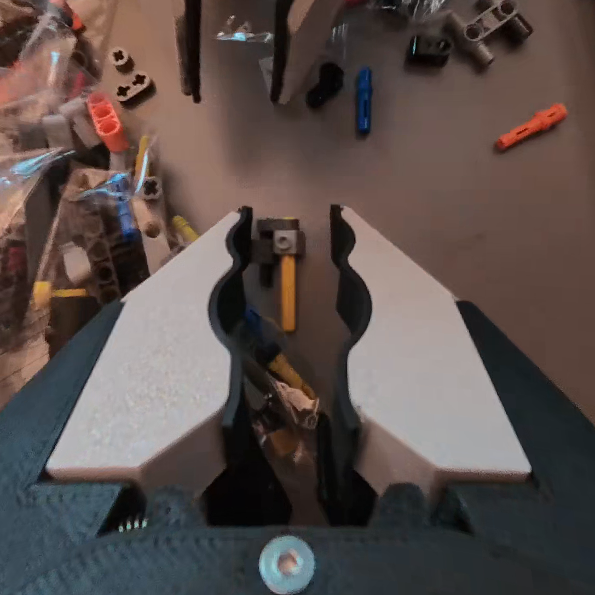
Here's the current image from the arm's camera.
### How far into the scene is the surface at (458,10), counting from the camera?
The camera is 16.1 centimeters from the surface at (458,10).

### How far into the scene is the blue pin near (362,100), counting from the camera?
The camera is 15.5 centimeters from the blue pin near (362,100).

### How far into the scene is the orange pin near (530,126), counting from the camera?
The camera is 15.3 centimeters from the orange pin near (530,126).

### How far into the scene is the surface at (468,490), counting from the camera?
The camera is 6.3 centimeters from the surface at (468,490).

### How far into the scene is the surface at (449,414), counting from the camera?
The camera is 7.2 centimeters from the surface at (449,414).

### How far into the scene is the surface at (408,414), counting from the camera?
The camera is 7.2 centimeters from the surface at (408,414).

